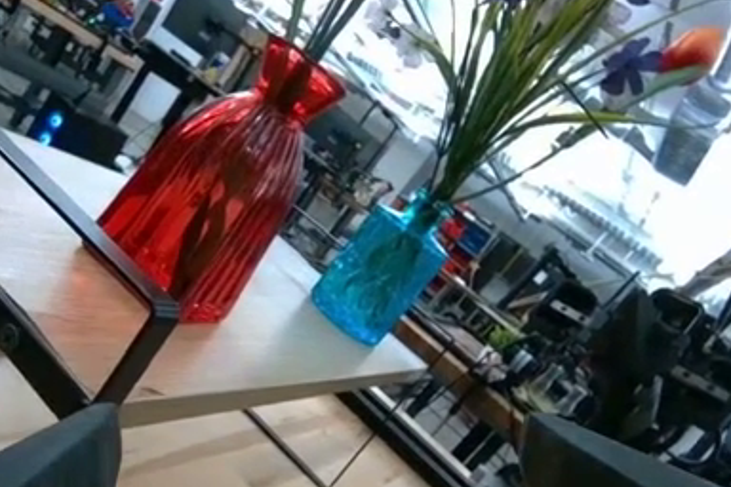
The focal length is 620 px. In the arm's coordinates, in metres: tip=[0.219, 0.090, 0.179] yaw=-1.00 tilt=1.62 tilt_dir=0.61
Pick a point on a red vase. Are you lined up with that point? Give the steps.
Red vase: pixel (197, 214)
Spot straight below the gripper: below the picture
Error right in the picture ~ -0.048 m
Error up in the picture ~ 0.138 m
Picture right, in the arm's axes = (cos(yaw), sin(yaw)) = (cos(-1.00), sin(-1.00)) = (0.540, -0.841)
Picture up, in the arm's axes = (-sin(yaw), cos(yaw)) = (0.841, 0.540)
Move = error right * picture right + error up * picture up = -0.048 * (0.540, -0.841) + 0.138 * (0.841, 0.540) = (0.090, 0.115) m
Goal = tip + move = (0.219, 0.090) + (0.090, 0.115) = (0.309, 0.205) m
Length of the move = sqrt(0.090**2 + 0.115**2) = 0.146 m
Lined up (within 0.02 m)? 0.146 >= 0.02, so no
